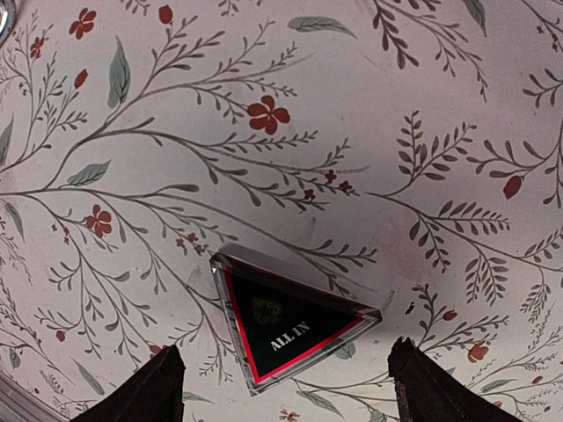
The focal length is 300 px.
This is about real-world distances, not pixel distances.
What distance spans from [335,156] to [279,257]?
0.042 metres

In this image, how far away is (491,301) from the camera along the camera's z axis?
0.107 m

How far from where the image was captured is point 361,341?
116 millimetres

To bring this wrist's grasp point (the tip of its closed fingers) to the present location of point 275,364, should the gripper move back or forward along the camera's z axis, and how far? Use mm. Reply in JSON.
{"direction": "forward", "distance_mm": 23}

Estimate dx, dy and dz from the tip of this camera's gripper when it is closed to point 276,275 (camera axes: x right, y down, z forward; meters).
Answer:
(-0.004, -0.027, 0.020)

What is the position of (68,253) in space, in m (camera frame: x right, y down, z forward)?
(-0.108, 0.022, 0.124)

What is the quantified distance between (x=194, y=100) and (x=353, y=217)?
7.3cm

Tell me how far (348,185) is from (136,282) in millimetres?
100

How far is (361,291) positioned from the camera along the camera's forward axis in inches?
4.39

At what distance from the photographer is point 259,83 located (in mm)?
100

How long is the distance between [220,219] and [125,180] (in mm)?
45

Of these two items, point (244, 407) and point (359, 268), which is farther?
point (244, 407)

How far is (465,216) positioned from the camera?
102mm

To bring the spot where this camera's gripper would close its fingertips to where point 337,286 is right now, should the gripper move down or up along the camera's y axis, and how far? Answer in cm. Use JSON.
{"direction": "up", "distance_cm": 2.3}

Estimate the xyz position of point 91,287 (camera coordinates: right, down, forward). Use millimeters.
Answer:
(-95, 39, 126)

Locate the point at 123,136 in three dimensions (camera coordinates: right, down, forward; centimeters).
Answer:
(-6.5, -3.0, 10.9)

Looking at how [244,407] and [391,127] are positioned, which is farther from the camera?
[244,407]

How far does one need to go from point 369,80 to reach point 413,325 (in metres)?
0.099

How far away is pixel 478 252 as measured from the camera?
4.08 inches

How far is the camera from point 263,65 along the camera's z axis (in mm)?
99

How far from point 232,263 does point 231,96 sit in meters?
0.062

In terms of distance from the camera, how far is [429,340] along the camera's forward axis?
113mm

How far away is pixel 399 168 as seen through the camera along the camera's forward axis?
101 millimetres

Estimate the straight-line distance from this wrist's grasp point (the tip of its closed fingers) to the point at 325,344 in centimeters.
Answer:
2.5
